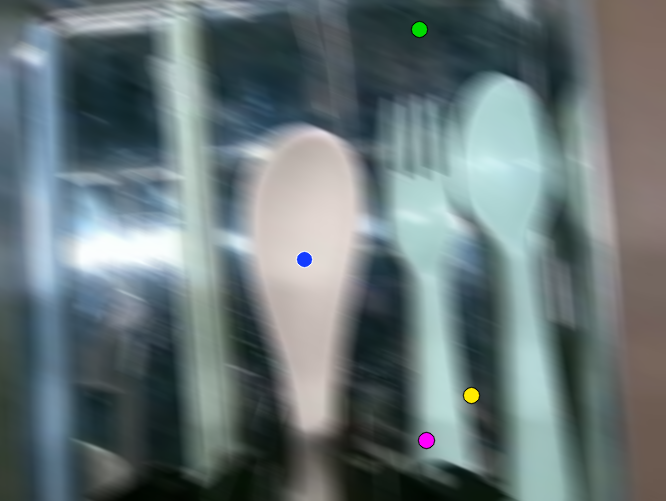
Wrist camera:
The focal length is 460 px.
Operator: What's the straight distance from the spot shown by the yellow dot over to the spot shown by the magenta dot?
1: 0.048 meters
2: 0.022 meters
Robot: 2
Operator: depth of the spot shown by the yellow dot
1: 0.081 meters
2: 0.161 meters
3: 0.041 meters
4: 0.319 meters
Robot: 2
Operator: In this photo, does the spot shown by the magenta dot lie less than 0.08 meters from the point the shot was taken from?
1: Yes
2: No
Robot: 2
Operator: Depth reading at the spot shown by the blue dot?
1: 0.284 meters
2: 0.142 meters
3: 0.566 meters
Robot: 2
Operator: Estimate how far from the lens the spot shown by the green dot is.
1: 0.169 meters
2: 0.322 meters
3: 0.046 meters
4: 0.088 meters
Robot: 1
